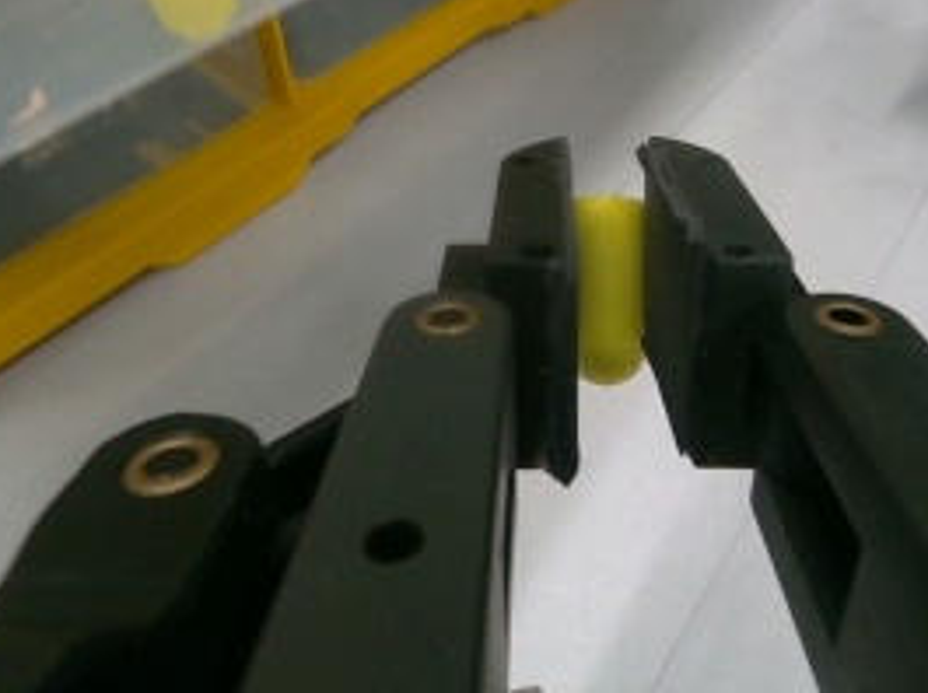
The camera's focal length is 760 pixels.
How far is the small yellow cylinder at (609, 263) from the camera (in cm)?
11.4
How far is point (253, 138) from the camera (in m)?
0.242
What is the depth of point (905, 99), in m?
0.328
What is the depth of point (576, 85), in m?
0.312
